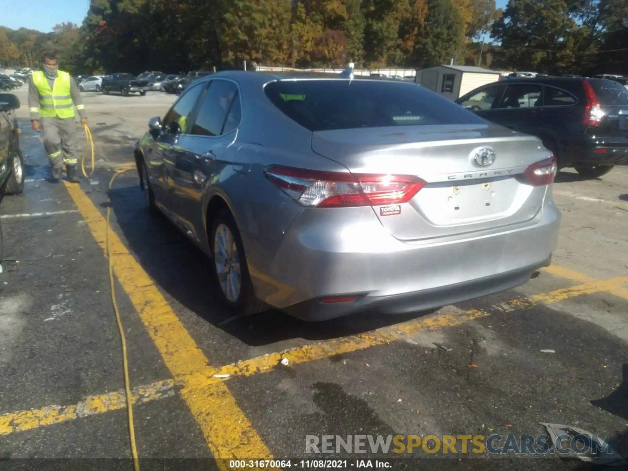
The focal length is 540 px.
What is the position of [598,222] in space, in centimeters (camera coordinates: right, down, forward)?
(332, -15, 631)

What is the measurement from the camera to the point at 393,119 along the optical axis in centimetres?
339

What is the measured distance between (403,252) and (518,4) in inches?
3019

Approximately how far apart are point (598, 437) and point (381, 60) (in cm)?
6583

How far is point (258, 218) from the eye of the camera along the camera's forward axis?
10.0 feet

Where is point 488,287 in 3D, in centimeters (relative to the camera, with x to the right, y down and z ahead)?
(102, 30, 315)

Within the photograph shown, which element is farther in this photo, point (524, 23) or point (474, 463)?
point (524, 23)

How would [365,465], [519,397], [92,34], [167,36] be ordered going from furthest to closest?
1. [92,34]
2. [167,36]
3. [519,397]
4. [365,465]

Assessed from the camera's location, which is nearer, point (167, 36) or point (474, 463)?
point (474, 463)

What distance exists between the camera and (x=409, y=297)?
114 inches

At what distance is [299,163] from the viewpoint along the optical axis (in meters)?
2.85

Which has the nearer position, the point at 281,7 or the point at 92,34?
the point at 281,7

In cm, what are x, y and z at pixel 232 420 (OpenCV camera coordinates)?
(-40, 91, 267)

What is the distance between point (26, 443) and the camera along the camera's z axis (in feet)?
8.21

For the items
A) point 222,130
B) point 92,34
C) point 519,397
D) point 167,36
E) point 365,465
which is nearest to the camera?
point 365,465

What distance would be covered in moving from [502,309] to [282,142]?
2.07m

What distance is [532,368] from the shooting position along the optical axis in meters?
3.16

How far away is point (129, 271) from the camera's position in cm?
461

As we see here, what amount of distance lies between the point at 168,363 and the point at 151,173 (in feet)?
9.35

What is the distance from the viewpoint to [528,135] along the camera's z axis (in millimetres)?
3334

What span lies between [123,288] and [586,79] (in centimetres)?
752

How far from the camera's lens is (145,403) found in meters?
2.78

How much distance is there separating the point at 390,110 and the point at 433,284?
4.16ft
